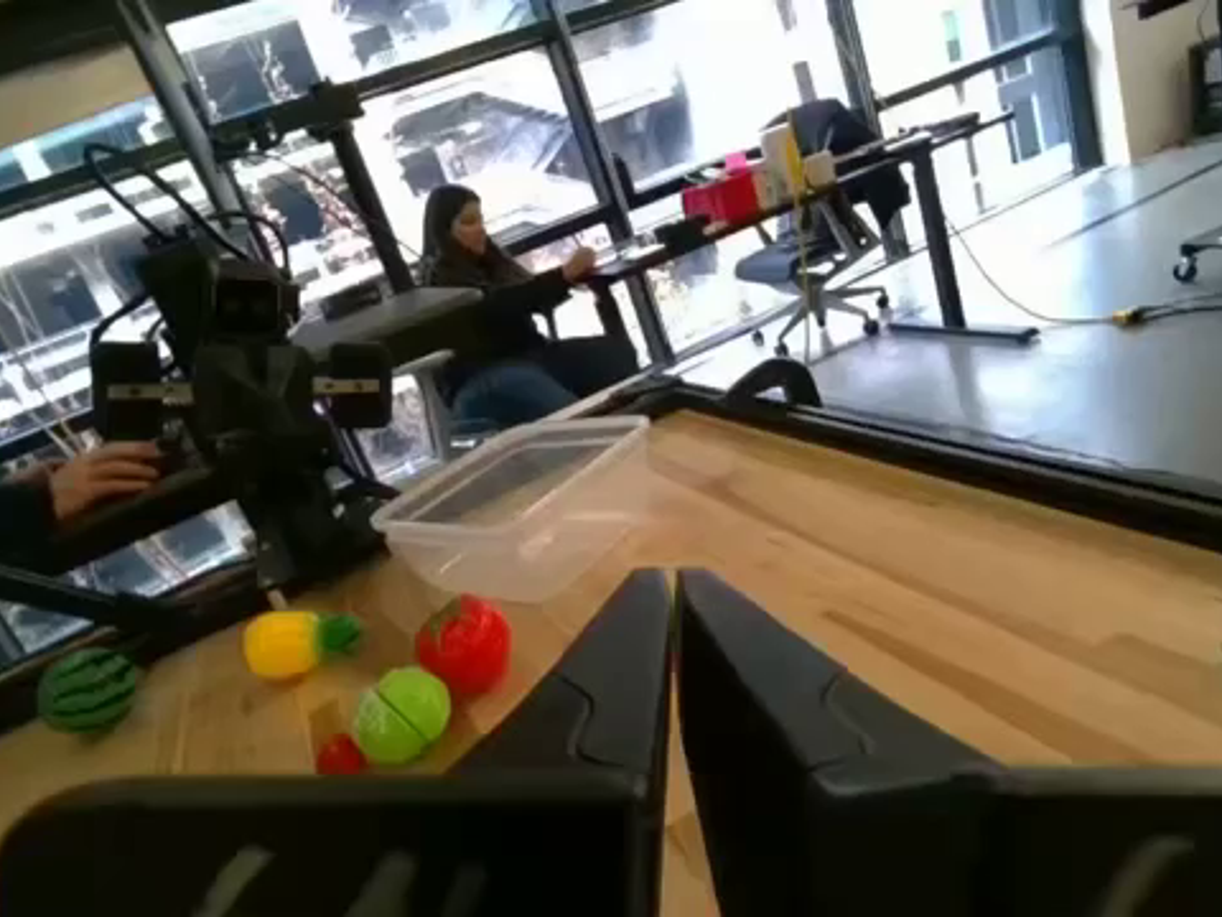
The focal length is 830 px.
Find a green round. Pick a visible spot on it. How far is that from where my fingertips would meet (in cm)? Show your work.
Where the fingertips would meet: pixel (676, 601), depth ≈ 10.9 cm
Green round: pixel (87, 683), depth ≈ 58.6 cm
Forward = object depth − fingertip depth = 58.6 − 10.9 = 47.7 cm
Right of the fingertips ≈ -37.6 cm
Down from the fingertips ≈ 14.1 cm
Distance = √(forward² + right² + down²) = √(47.7² + (-37.6)² + 14.1²) = 62.4 cm
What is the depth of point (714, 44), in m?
3.541
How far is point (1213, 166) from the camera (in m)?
3.927
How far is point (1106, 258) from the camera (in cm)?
339.9
